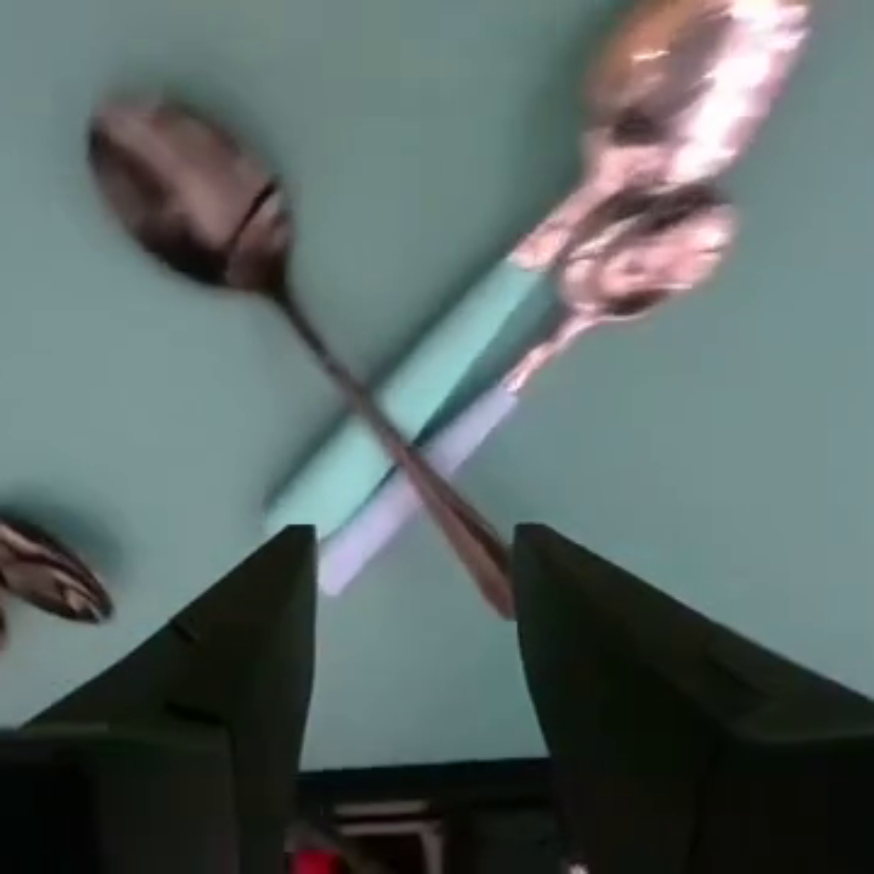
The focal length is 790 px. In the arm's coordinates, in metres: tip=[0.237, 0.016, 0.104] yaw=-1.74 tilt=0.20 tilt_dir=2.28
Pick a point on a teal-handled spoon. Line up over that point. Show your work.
Teal-handled spoon: at (411, 399)
Spot straight below the gripper: (457, 283)
Gap right in the picture ≈ -0.011 m
Gap up in the picture ≈ -0.036 m
Picture right, in the arm's axes = (cos(yaw), sin(yaw)) = (cos(-1.74), sin(-1.74)) = (-0.168, -0.986)
Picture up, in the arm's axes = (-sin(yaw), cos(yaw)) = (0.986, -0.168)
Move = gap right × picture right + gap up × picture up = -0.011 × (-0.168, -0.986) + (-0.036) × (0.986, -0.168) = (-0.034, 0.017) m
Goal = tip + move = (0.237, 0.016) + (-0.034, 0.017) = (0.203, 0.033) m
Distance to move = √((-0.034)² + 0.017²) = 0.038 m
Lined up already (within 0.02 m)? 0.038 ≥ 0.02, so no
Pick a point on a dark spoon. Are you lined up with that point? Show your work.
Dark spoon: at (193, 180)
Spot straight below the gripper: (457, 283)
Gap right in the picture ≈ -0.071 m
Gap up in the picture ≈ 0.027 m
Picture right, in the arm's axes = (cos(yaw), sin(yaw)) = (cos(-1.74), sin(-1.74)) = (-0.168, -0.986)
Picture up, in the arm's axes = (-sin(yaw), cos(yaw)) = (0.986, -0.168)
Move = gap right × picture right + gap up × picture up = -0.071 × (-0.168, -0.986) + 0.027 × (0.986, -0.168) = (0.039, 0.065) m
Goal = tip + move = (0.237, 0.016) + (0.039, 0.065) = (0.276, 0.081) m
Distance to move = √(0.039² + 0.065²) = 0.076 m
Lined up (within 0.02 m)? 0.076 ≥ 0.02, so no
